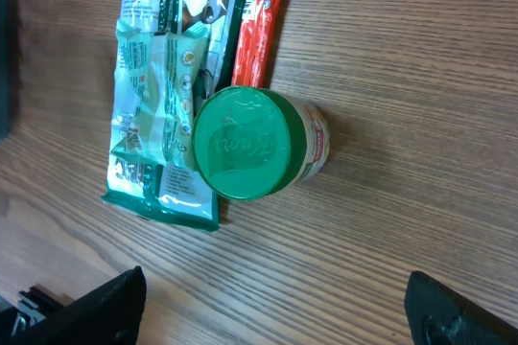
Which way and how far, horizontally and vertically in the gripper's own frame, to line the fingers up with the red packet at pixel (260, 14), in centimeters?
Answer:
In the gripper's frame, pointing the fingers straight at the red packet at pixel (260, 14) calls for a shift of 1.3 centimeters to the left and 8.2 centimeters up.
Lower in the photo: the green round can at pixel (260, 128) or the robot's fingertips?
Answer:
In the photo, the robot's fingertips appear lower than the green round can at pixel (260, 128).
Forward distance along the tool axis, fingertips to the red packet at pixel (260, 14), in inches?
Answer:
Around 7.8 inches to go.
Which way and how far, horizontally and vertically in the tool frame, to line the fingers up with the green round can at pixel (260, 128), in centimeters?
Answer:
Shift 0.8 centimeters to the left and 2.2 centimeters up.
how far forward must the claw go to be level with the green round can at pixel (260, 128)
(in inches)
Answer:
Something like 3.6 inches.
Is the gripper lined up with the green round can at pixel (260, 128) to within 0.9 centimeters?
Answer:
No
